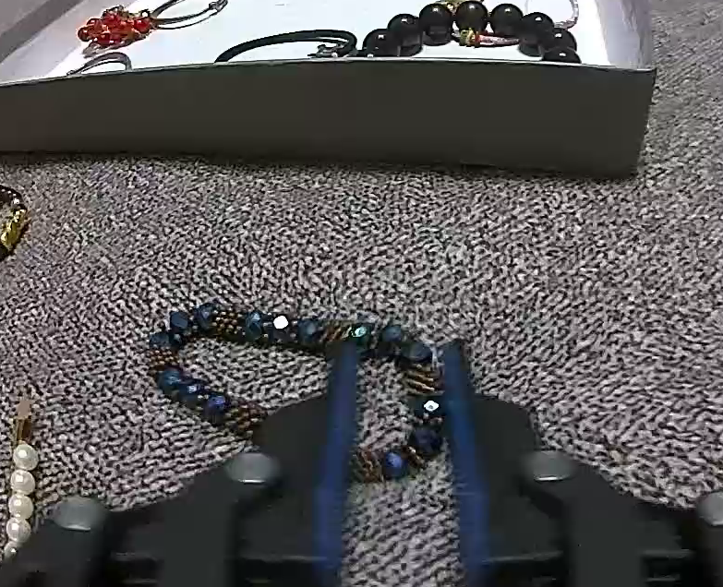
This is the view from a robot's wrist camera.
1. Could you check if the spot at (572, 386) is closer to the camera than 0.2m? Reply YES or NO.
YES
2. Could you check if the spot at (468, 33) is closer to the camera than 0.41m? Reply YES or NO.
YES
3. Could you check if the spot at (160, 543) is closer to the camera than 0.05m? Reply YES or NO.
NO
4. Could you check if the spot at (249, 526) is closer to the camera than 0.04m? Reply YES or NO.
NO
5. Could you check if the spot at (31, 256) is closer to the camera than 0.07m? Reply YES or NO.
NO
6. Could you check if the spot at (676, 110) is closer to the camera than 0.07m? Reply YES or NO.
NO
